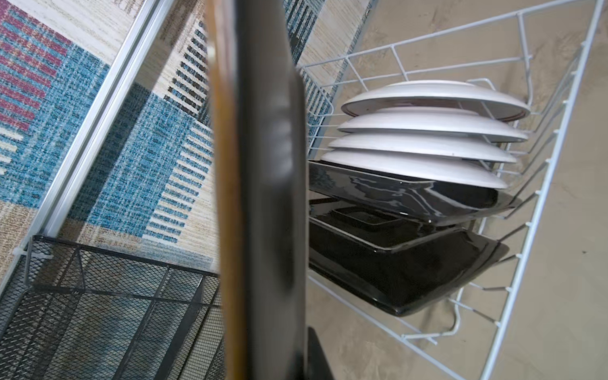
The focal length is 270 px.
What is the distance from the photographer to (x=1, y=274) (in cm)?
33.3

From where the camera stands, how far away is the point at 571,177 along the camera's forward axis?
310mm

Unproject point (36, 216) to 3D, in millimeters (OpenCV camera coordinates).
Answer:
(-334, 31, 313)

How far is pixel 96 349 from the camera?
433 millimetres

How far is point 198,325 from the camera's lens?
0.518 meters

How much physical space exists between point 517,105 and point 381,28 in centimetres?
42.9

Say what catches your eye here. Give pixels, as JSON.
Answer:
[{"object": "rack", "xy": [550, 163]}]

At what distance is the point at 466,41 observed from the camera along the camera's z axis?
0.448 metres

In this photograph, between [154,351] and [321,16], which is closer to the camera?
[154,351]

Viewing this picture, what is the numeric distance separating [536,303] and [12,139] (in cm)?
63.0

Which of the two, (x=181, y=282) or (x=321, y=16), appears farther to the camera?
(x=321, y=16)

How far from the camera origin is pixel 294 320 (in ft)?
0.200

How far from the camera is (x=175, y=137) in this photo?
0.448 meters

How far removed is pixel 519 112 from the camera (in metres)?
0.275

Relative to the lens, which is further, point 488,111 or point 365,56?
point 365,56

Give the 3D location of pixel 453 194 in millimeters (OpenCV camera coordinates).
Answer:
(114, 3, 216)

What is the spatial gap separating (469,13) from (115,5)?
1.812 feet

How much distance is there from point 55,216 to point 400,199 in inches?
16.10
